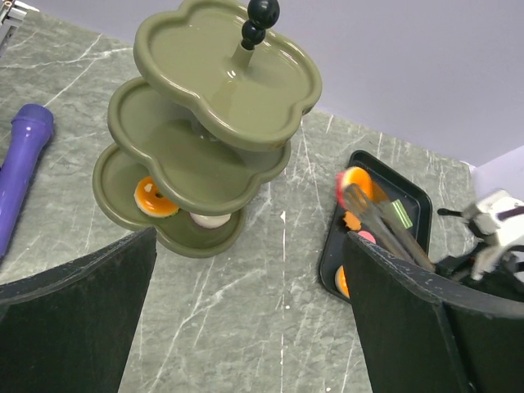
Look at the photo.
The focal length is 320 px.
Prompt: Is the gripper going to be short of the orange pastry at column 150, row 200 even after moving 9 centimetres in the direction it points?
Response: Yes.

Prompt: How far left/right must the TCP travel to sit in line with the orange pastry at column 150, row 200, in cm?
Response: 16.1 centimetres left.

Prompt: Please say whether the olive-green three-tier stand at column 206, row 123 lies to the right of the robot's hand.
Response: No.

